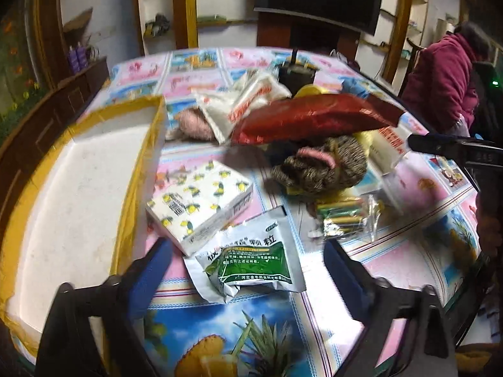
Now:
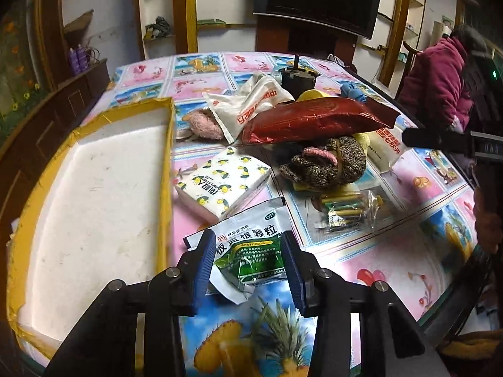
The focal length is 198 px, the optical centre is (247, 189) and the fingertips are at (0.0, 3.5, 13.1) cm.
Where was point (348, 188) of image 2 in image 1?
[346, 193]
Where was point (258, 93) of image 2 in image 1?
[251, 89]
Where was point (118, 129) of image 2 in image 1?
[110, 128]
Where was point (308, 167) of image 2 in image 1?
[302, 170]
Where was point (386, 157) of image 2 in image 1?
[388, 158]
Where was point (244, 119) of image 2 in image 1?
[236, 117]
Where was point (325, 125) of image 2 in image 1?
[322, 123]
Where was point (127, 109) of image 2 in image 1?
[117, 108]
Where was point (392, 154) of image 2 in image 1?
[395, 153]
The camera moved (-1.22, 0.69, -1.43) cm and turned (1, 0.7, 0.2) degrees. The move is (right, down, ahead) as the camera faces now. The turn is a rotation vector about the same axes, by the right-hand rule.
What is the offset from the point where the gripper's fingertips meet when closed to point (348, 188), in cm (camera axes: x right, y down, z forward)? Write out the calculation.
Same point in image 1: (346, 193)
Lens distortion: small
Without the rotation = (346, 193) rotated by (-1, -0.7, -0.2) degrees = (343, 196)
Disparity in y = 196 - 188 = 8 px, too small to triangulate
Depth by eye: about 19.6 cm
Right of the camera: about 11.0 cm
Down from the camera: about -0.1 cm
Offset = (right, down, depth) - fingertips = (11.0, -0.1, 19.6) - (0.0, 3.5, 13.1) = (11.0, -3.6, 6.5) cm
If I closed now, would that point be between the fingertips? no
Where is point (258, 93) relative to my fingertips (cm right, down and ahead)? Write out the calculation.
Same point in image 1: (251, 89)
Lens distortion: small
Without the rotation = (251, 89) rotated by (-1, -0.7, -0.2) degrees = (248, 93)
Disparity in x = 248 - 258 = -10 px
Pixels from centre = 248 - 247 = 1 px
Depth = (focal length * move right - pixels from centre * move ahead) / disparity = (198 * (-1.22) - 1 * (-1.43)) / (-10) = (-241.56 - (-1.43)) / (-10) = -240.13 / (-10) = 24.0 cm
Right of the camera: about 1.4 cm
Down from the camera: about -12.6 cm
Offset = (right, down, depth) - fingertips = (1.4, -12.6, 24.0) - (0.0, 3.5, 13.1) = (1.4, -16.1, 10.9) cm
If I closed now, would that point be between the fingertips? no
